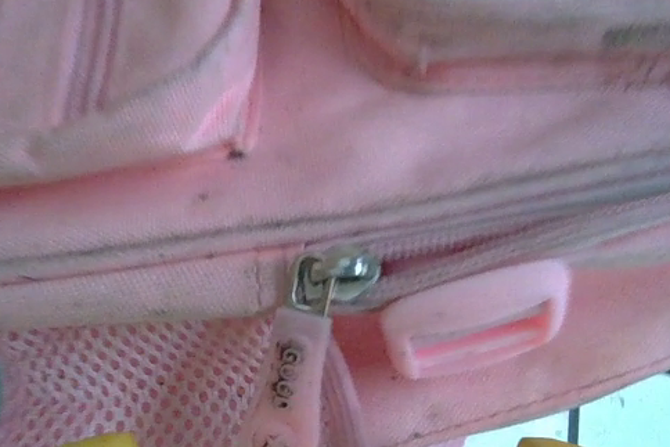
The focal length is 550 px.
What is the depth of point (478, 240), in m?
0.100
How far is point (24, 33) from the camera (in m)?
0.112
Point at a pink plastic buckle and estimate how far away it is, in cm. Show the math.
Location: (456, 327)
Opposite edges: (388, 347), (568, 295)
Size in pixels = sqrt((568 - 388)^2 + (347 - 295)^2) = 187 px
True size: about 3.3 cm
Distance = focal length * true size / size in pixels = 550 * 3.3 / 187 = 9.7 cm
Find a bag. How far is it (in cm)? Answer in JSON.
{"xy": [305, 222], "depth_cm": 10.2}
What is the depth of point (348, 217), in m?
0.101
